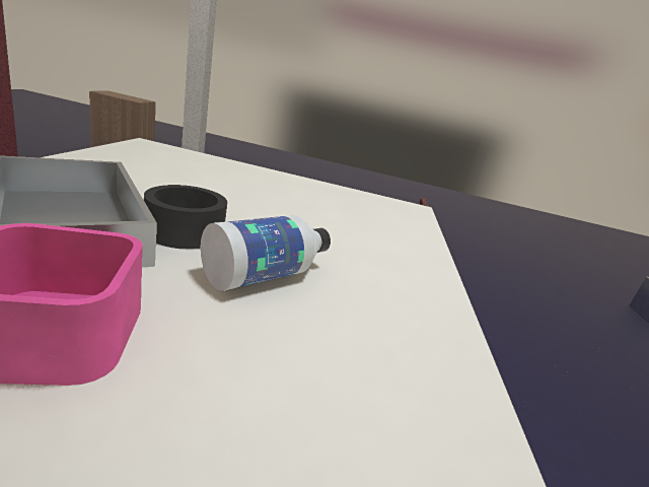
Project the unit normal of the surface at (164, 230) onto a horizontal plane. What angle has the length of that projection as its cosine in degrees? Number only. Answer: 0
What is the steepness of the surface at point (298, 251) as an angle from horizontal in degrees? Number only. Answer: 73
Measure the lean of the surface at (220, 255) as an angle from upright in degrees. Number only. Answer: 0
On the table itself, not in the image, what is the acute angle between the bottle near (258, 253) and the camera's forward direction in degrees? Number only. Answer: 43
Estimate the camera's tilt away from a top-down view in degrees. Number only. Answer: 67
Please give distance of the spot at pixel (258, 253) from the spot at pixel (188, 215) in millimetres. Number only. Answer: 120
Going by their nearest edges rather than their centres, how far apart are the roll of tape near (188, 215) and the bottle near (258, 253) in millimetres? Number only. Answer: 50
